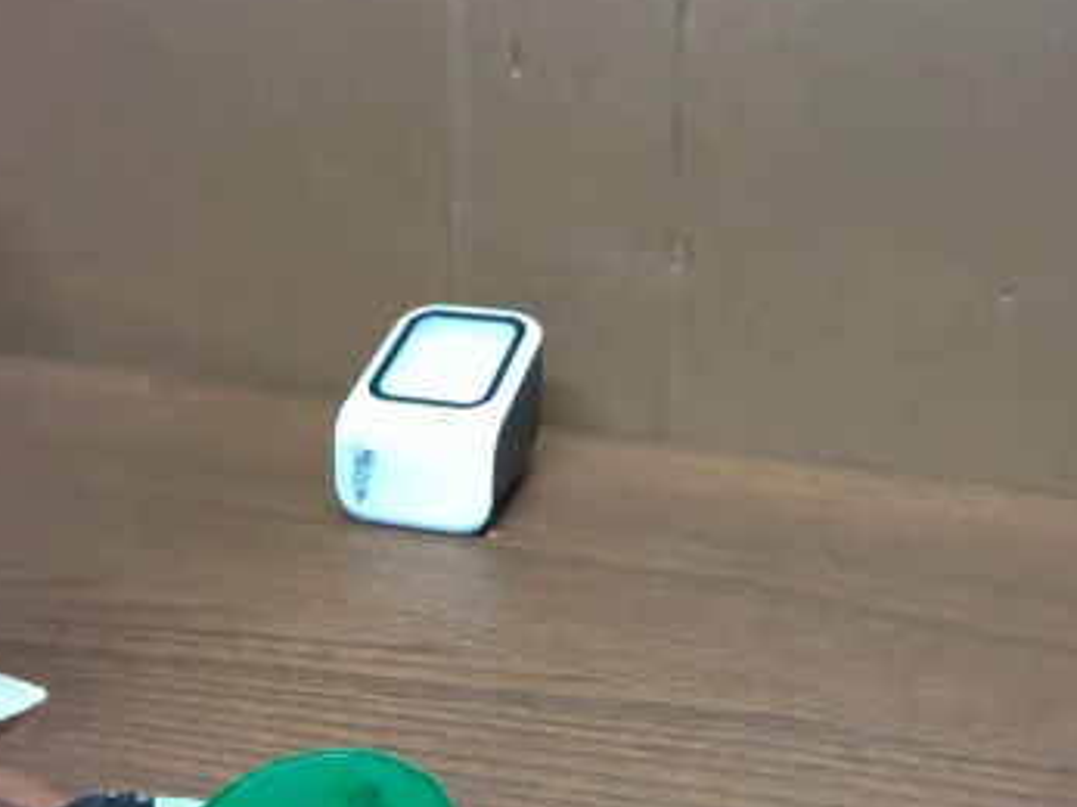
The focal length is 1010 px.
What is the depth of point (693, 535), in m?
0.540
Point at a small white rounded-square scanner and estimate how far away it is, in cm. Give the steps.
Location: (442, 411)
Edge pixels: (345, 405), (536, 429)
Size in the image = √((536 - 345)² + (429 - 405)²) = 193 px
Real size ≈ 10.4 cm
Depth = focal length · real size / size in the image = 1010 · 10.4 / 193 = 54.4 cm
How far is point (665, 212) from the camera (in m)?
0.593
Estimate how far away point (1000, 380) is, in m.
0.577
